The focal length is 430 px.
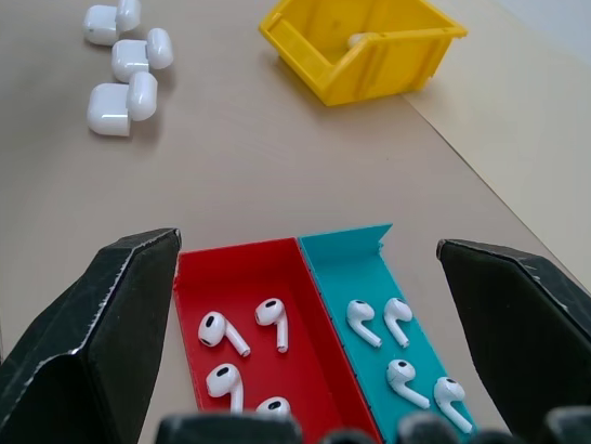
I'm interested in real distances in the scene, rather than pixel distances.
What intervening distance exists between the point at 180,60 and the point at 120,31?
57mm

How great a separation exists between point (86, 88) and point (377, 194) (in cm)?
25.3

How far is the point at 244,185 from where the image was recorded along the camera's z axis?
0.313m

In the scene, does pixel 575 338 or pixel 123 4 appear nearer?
pixel 575 338

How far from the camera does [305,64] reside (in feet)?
1.272

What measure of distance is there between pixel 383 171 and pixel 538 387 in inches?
11.99

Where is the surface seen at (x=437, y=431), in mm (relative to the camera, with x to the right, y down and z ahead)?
(16, 24, 49)

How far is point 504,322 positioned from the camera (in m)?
0.077

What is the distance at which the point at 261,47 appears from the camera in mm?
450

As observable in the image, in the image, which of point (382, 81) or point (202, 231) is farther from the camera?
point (382, 81)

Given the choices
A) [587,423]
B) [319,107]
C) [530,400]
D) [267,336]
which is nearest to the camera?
[587,423]

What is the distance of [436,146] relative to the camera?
1.336ft

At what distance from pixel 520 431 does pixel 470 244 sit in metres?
0.038

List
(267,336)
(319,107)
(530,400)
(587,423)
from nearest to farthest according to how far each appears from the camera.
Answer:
1. (587,423)
2. (530,400)
3. (267,336)
4. (319,107)

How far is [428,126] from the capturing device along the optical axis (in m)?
0.426

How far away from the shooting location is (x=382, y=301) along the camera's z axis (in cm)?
27.7

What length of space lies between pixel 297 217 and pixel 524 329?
23.5 cm

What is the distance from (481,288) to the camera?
86 millimetres

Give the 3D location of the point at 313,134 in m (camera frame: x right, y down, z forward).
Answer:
(0.015, -0.076, 0.372)

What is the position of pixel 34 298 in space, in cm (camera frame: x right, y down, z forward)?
(-13.8, 4.0, 21.9)

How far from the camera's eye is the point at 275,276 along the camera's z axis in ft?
0.872

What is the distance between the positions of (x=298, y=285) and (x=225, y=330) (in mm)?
51

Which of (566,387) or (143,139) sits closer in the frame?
(566,387)
